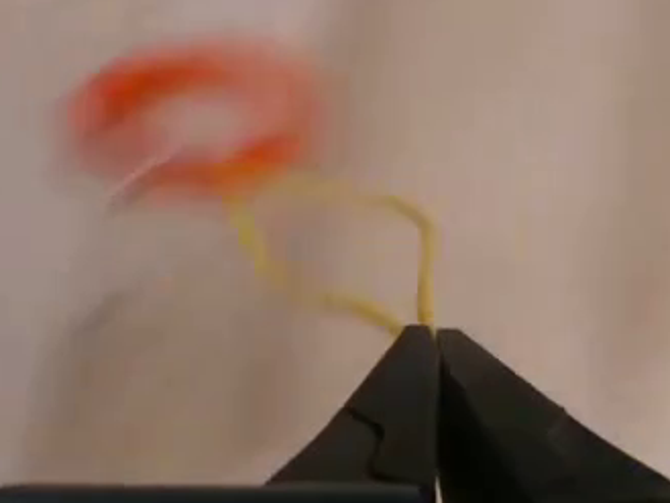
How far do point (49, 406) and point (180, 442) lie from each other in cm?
3.3

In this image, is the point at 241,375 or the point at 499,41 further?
the point at 499,41

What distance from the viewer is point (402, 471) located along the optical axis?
6.1 centimetres

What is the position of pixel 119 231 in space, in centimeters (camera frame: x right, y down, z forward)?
(-5.6, -0.5, 17.8)

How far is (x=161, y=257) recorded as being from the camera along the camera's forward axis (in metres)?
0.180

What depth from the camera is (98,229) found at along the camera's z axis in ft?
0.578

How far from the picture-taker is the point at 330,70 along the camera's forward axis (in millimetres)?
200

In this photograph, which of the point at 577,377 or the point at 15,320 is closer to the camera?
the point at 15,320

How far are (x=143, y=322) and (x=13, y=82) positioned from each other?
0.231ft

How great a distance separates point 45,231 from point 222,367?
57mm

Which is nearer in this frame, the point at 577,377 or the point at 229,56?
the point at 229,56

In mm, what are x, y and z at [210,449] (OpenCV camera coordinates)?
(-33, 52, 178)

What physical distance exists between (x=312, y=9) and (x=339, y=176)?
0.171 ft

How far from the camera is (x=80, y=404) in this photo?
17.1 cm

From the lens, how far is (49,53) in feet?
0.581

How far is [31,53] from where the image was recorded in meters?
0.176

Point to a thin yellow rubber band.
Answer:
(343, 257)

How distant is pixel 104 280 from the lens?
0.575 feet
